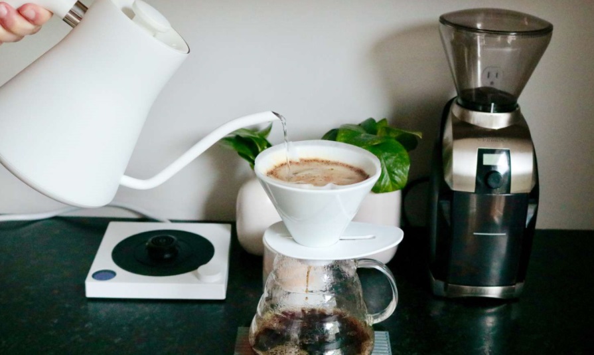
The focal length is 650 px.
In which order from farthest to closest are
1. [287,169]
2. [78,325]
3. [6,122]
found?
1. [78,325]
2. [287,169]
3. [6,122]

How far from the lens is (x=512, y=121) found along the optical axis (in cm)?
107

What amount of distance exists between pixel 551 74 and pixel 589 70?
7 cm

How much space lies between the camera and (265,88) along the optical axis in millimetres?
1266

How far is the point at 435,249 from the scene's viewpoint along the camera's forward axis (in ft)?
3.65

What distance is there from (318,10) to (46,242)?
693 millimetres

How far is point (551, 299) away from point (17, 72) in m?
1.08

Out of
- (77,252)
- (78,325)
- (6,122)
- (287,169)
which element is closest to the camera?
(6,122)

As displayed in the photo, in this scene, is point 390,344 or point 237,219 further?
point 237,219

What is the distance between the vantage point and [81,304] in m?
1.09

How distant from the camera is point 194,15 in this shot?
1.22m

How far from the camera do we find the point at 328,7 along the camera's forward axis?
1.21m

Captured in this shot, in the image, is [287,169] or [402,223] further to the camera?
[402,223]

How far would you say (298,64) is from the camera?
1.25 m

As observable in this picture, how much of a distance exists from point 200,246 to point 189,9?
44 cm

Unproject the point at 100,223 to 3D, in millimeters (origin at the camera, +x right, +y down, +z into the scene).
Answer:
(-411, 95, 1354)

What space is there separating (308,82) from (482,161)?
0.39 m

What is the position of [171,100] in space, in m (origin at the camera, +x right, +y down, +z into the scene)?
(-0.25, -0.15, 1.28)

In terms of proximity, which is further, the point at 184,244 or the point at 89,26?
the point at 184,244

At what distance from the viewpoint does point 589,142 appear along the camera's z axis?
1.30 metres

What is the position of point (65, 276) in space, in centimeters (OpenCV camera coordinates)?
(-42, 18, 117)

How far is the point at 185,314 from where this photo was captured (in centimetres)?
107

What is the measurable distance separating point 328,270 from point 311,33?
515mm
